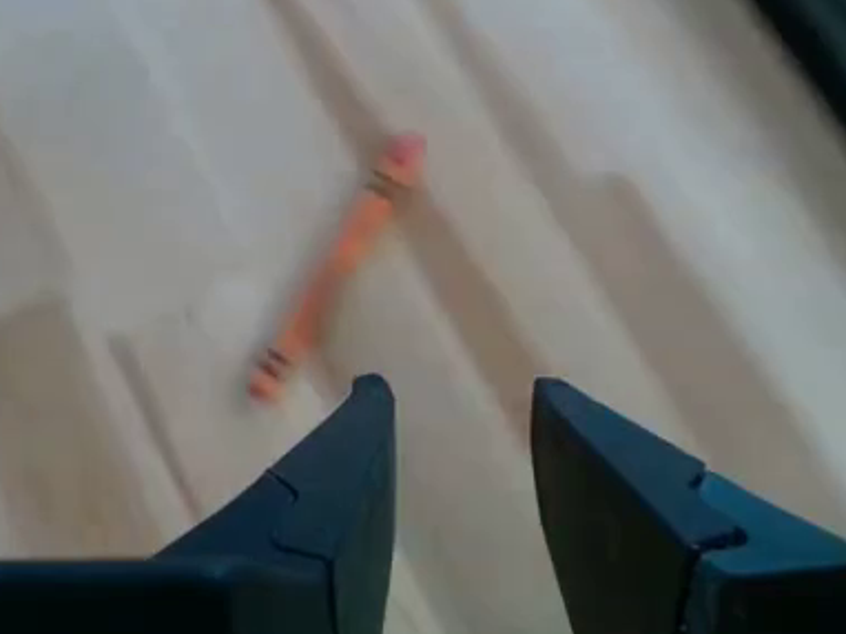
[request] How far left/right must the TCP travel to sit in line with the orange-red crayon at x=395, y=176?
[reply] left: 1.4 centimetres
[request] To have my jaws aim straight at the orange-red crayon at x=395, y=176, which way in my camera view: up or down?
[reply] up
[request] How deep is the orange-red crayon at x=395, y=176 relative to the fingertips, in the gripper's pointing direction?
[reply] 12.2 centimetres
